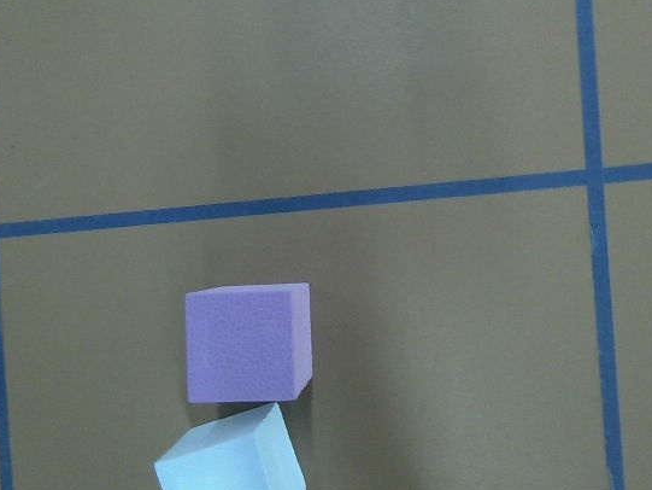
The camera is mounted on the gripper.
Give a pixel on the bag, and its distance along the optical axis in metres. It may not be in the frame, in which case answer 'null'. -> null
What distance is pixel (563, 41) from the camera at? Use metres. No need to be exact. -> It's about 0.34 metres away.
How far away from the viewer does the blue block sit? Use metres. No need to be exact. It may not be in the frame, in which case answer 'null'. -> The camera is 0.31 metres from the blue block.
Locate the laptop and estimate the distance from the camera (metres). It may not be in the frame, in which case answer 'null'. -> null
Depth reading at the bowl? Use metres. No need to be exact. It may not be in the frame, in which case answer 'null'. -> null
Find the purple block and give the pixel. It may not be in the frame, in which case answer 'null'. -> (248, 343)
